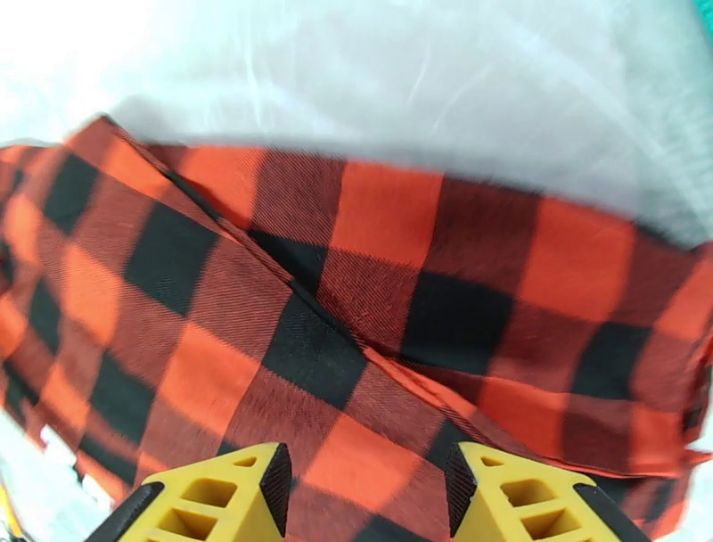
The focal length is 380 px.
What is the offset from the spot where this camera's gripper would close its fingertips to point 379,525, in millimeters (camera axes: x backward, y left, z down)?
(-42, -3, 58)

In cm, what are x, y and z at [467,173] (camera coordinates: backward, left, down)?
(-15.6, -4.4, -4.3)

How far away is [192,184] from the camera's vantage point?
0.159 meters

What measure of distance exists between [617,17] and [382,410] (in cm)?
25.9

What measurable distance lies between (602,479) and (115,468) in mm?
241

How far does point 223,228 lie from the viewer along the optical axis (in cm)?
15.0

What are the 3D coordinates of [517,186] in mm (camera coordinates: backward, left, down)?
(-153, -66, -38)

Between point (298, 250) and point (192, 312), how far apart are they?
0.168ft

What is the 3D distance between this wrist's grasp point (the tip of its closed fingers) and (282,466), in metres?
0.024

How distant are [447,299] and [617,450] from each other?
0.354 feet

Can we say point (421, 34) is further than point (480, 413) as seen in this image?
Yes

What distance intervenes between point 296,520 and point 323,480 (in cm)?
2.7

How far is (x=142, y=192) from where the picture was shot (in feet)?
0.506

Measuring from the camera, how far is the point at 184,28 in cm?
17.4

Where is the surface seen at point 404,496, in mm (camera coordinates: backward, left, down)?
(-131, -15, 90)

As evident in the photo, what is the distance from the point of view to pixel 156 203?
6.00 inches

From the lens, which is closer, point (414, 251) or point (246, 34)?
point (414, 251)

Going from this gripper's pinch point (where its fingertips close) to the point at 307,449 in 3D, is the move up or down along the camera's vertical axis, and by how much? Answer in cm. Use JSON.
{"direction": "down", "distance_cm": 1.9}

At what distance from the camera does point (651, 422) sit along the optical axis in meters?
0.121

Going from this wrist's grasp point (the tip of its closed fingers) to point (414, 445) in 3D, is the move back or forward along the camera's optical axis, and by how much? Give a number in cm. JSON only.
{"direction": "forward", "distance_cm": 4.2}

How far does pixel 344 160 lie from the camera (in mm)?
159

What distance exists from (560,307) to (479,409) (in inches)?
2.02

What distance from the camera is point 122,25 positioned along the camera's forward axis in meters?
0.182

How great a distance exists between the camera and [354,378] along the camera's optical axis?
0.446 ft

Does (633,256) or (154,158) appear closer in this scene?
(633,256)
